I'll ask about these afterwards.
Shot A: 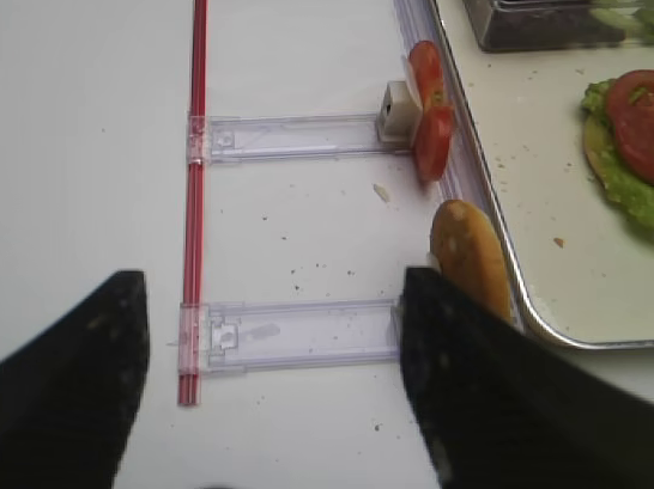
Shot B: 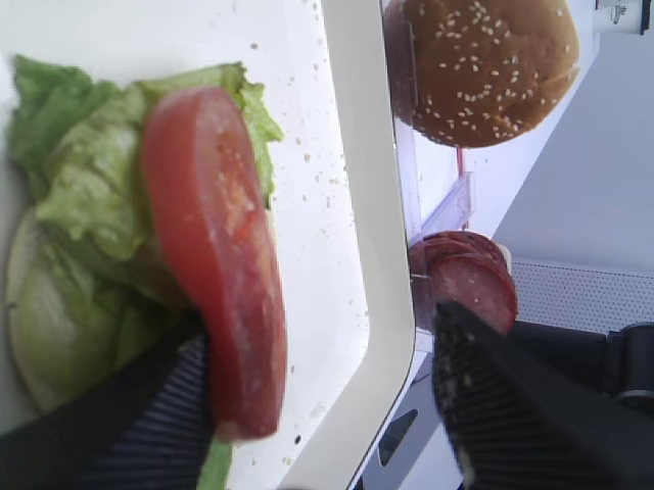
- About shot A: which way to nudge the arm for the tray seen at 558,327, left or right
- Right.
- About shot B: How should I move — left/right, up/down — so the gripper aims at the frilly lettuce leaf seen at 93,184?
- Left 4.8 cm, up 4.1 cm.
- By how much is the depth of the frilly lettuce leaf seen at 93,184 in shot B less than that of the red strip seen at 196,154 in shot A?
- 30.2 cm.
